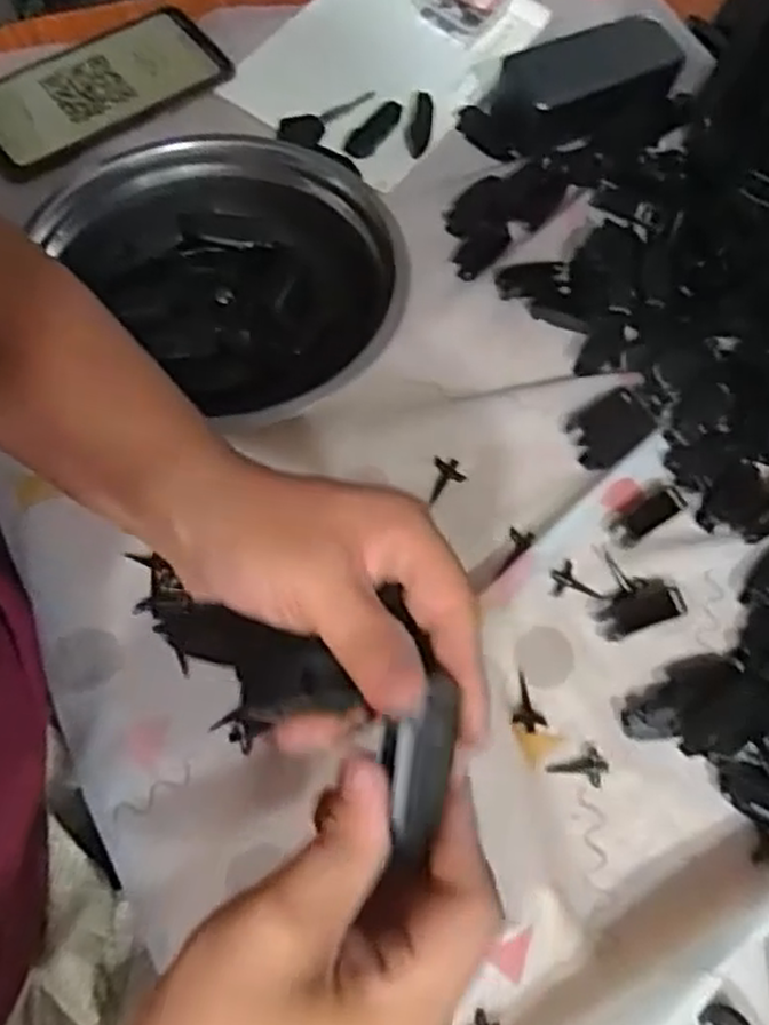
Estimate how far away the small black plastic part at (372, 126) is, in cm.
59.4
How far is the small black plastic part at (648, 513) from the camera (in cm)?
49.6
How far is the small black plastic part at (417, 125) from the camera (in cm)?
59.8
